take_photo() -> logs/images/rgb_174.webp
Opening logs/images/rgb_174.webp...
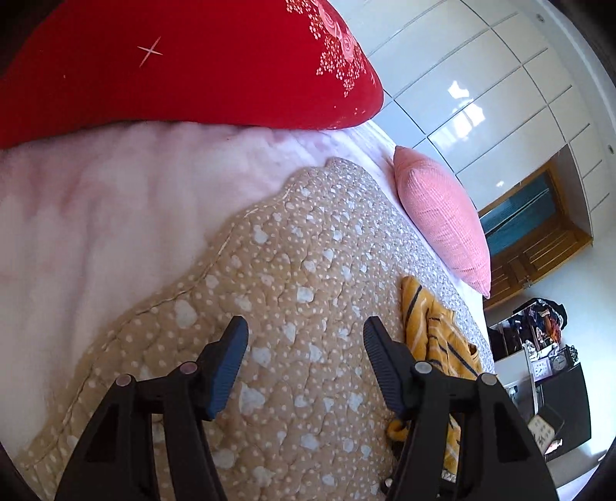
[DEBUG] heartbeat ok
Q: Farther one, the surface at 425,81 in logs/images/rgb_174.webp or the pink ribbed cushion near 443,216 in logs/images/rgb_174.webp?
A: The surface at 425,81 in logs/images/rgb_174.webp.
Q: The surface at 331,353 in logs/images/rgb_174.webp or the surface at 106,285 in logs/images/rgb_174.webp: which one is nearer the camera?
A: The surface at 106,285 in logs/images/rgb_174.webp.
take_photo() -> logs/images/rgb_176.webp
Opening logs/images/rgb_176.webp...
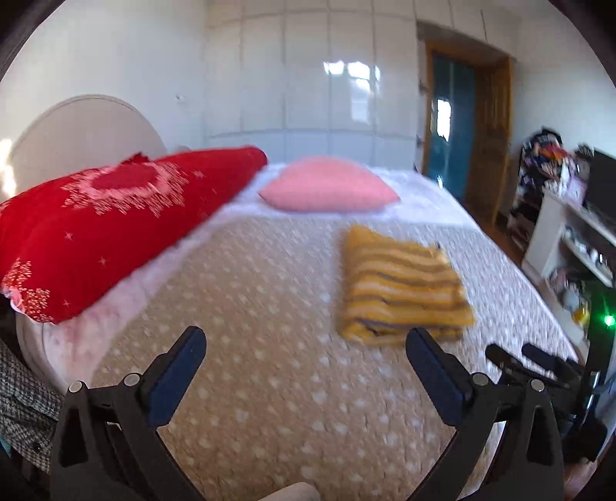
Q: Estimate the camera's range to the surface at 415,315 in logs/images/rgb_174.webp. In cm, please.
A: 25.4 centimeters.
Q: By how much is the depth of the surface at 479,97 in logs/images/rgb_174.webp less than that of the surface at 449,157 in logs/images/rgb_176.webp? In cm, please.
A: 138.7 centimeters.
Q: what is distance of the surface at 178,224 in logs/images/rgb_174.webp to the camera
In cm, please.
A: 13.9 centimeters.
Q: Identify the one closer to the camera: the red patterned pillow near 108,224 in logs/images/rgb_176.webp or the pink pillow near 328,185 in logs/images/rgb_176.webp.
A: The red patterned pillow.
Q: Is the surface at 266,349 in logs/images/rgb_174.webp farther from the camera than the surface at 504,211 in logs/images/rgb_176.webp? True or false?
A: False.
